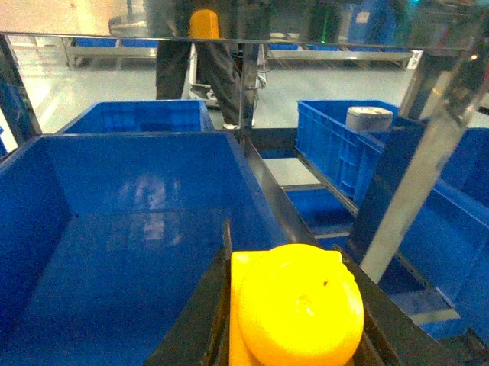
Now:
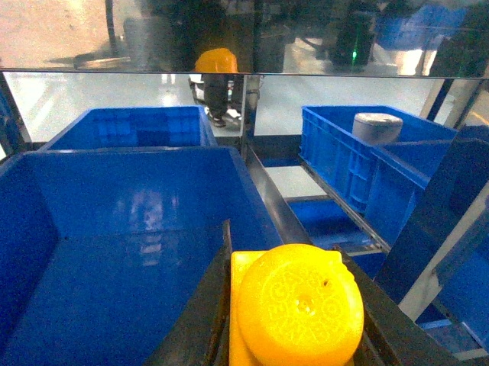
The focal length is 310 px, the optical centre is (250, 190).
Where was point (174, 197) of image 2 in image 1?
[176, 180]
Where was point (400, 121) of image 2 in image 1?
[391, 114]
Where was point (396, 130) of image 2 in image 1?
[386, 122]
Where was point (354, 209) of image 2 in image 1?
[344, 193]
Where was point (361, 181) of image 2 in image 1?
[351, 167]
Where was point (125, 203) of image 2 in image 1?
[131, 186]
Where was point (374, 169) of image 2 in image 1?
[361, 154]
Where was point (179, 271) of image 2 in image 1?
[179, 245]
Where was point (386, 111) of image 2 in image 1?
[378, 105]
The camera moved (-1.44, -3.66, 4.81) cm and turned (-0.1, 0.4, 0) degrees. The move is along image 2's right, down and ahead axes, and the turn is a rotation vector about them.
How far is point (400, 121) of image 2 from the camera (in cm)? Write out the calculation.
Same point in image 1: (391, 114)
Lens distortion: small
With the camera's turn undone = (391, 114) rotated by (0.1, -0.4, 0) degrees = (388, 114)
Disparity in x = 388 - 400 = -12 px
Pixels from centre = 388 - 250 = 138 px
Depth = (focal length * move right - pixels from centre * move ahead) / disparity = (310 * (-1.44) - 138 * 4.81) / (-12) = (-446.4 - 663.78) / (-12) = -1110.18 / (-12) = 92.5 cm
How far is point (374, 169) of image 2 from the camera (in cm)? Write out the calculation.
Same point in image 1: (361, 154)
Lens distortion: small
With the camera's turn undone = (361, 154) rotated by (0.1, -0.4, 0) degrees = (359, 154)
Disparity in x = 359 - 374 = -15 px
Pixels from centre = 359 - 250 = 109 px
Depth = (focal length * move right - pixels from centre * move ahead) / disparity = (310 * (-1.44) - 109 * 4.81) / (-15) = (-446.4 - 524.29) / (-15) = -970.69 / (-15) = 64.7 cm
